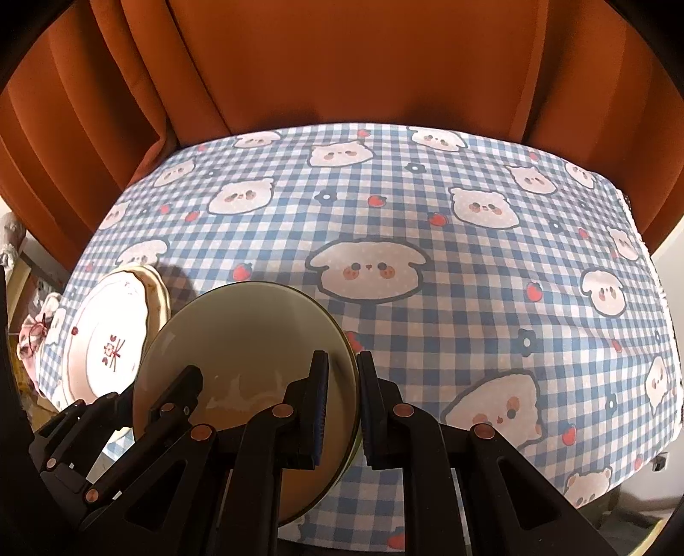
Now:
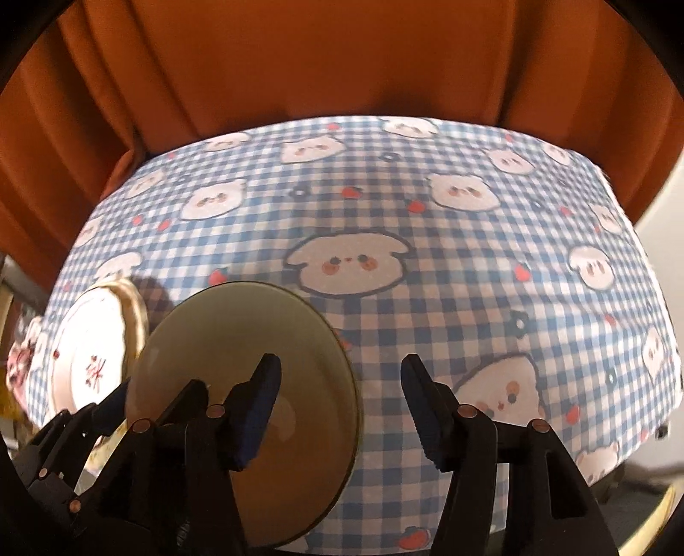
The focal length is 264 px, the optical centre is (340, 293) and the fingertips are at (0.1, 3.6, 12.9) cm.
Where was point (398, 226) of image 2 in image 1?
[419, 237]
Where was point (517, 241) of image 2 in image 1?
[532, 261]
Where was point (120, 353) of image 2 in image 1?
[142, 337]
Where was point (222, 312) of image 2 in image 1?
[238, 308]
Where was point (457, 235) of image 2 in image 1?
[474, 251]
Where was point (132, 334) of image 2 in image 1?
[155, 319]
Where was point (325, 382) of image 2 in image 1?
[337, 383]
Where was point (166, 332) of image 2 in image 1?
[183, 320]
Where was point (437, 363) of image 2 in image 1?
[443, 373]
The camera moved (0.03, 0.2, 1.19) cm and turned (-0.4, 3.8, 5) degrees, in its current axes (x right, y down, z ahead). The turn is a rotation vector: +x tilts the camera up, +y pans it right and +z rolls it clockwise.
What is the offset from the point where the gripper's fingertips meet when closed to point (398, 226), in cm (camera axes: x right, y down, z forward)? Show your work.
Same point in image 1: (419, 237)
Lens distortion: small
Corrected for the turn = (419, 237) rotated by (0.4, -3.8, -5) degrees = (395, 230)
Shift in y = 230 - 226 = 4 px, too small to triangulate
Depth by eye ≈ 27.5 cm
Right of the camera ≈ 6.3 cm
Down from the camera ≈ -7.3 cm
From the fingertips = (right, down, depth) - fingertips = (6.3, -7.3, 27.5) - (0.1, 3.6, 12.9) = (6.2, -10.9, 14.6) cm
Would closing now pinch that exact spot? no
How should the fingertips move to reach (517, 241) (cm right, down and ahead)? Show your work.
Same point in image 1: (532, 261)
Lens distortion: too large to triangulate
Depth by eye ≈ 25.9 cm
Right of the camera ≈ 21.2 cm
Down from the camera ≈ -6.2 cm
From the fingertips = (right, down, depth) - fingertips = (21.2, -6.2, 25.9) - (0.1, 3.6, 12.9) = (21.1, -9.8, 13.0) cm
Would closing now pinch that exact spot? no
